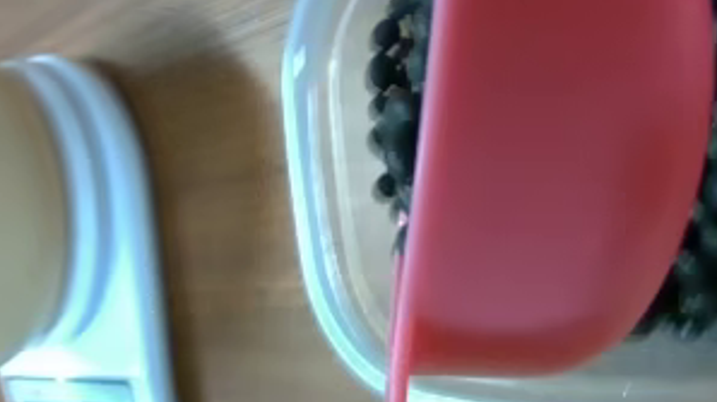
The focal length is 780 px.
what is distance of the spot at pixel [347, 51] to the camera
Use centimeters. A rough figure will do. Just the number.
20
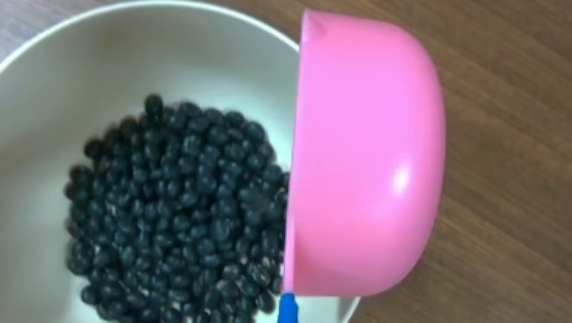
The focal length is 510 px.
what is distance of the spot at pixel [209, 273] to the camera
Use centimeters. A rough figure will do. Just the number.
24
